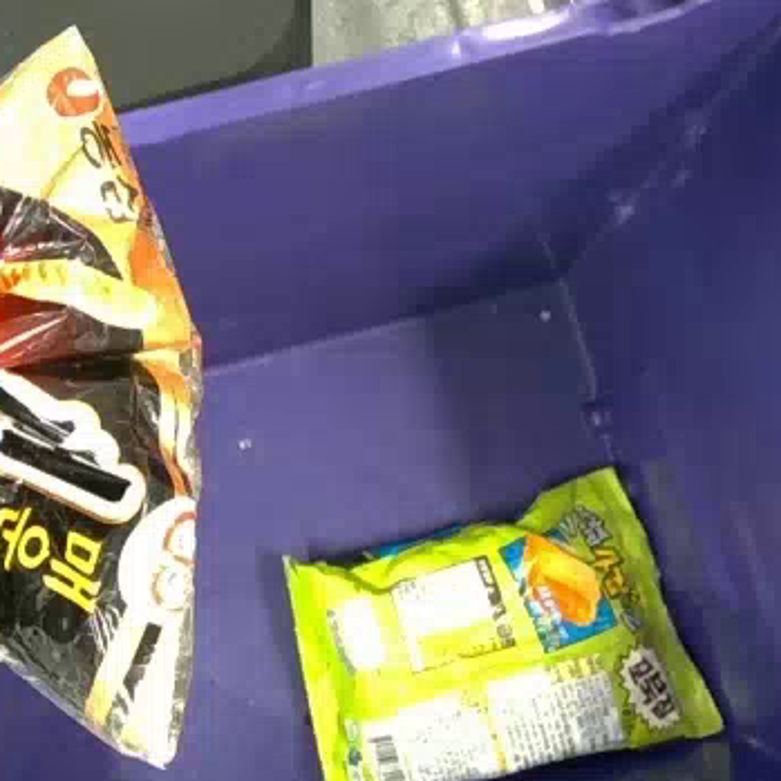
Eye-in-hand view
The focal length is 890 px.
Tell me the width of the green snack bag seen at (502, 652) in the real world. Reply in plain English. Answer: I'd say 0.092m.
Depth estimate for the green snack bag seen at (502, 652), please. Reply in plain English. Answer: 0.343m or so.
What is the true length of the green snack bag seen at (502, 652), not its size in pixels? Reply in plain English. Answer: I'd guess 0.147m.
